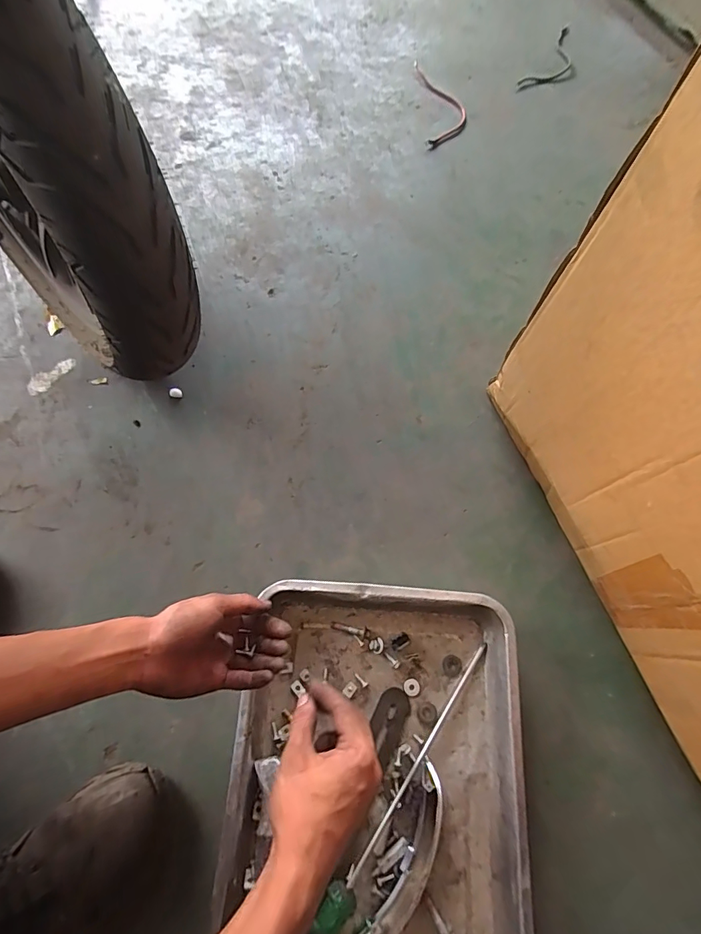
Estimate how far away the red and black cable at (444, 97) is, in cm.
91.9
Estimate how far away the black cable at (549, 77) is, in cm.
96.9
